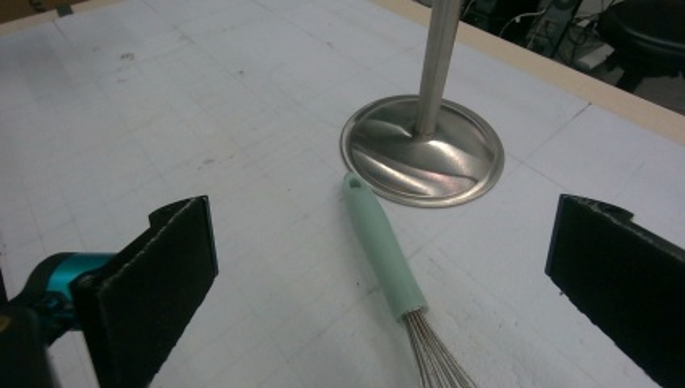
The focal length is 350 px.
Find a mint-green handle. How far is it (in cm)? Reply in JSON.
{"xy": [406, 298], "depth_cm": 20.2}
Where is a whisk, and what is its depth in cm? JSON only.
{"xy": [441, 371], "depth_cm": 20.1}
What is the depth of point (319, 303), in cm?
22.9
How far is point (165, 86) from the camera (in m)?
0.393
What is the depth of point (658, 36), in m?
0.835
